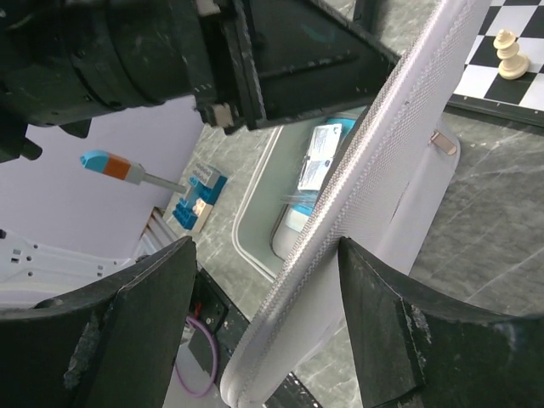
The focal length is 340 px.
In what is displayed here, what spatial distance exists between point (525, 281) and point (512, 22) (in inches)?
10.77

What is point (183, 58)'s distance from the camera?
0.136 metres

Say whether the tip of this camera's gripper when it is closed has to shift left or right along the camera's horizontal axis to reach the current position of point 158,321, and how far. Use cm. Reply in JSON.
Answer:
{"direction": "left", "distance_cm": 3.2}

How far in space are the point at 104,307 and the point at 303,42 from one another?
135mm

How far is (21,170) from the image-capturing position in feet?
2.099

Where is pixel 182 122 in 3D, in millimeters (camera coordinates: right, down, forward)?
(-230, -190, 798)

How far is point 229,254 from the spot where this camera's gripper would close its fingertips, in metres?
0.472

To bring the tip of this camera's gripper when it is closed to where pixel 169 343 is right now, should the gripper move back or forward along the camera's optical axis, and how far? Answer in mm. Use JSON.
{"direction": "back", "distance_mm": 37}

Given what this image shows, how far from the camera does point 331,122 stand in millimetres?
487

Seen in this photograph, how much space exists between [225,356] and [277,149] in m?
0.343

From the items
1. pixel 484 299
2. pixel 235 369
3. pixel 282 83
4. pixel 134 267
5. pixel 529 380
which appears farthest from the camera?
pixel 484 299

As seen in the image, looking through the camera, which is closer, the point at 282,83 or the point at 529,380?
the point at 529,380

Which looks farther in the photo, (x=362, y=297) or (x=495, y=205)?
(x=495, y=205)

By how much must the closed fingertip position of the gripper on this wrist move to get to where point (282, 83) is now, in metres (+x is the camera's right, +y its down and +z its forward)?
(0.007, -0.075, 0.009)

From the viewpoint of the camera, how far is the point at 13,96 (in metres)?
0.161

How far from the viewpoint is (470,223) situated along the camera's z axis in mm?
353

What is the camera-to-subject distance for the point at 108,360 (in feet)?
0.240

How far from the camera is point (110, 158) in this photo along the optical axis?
0.560 m

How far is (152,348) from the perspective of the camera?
98mm

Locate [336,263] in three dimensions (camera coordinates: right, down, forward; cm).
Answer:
(2.6, 2.8, 14.9)

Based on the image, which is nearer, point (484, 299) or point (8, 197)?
point (484, 299)

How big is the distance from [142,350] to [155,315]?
0.45 inches

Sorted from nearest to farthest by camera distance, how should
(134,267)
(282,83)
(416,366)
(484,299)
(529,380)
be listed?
(529,380) < (416,366) < (134,267) < (282,83) < (484,299)

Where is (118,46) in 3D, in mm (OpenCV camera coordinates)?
(-71, -69, 147)

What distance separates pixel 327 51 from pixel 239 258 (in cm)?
47.4

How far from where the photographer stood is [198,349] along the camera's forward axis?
590 mm

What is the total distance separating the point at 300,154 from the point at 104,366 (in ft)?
1.483
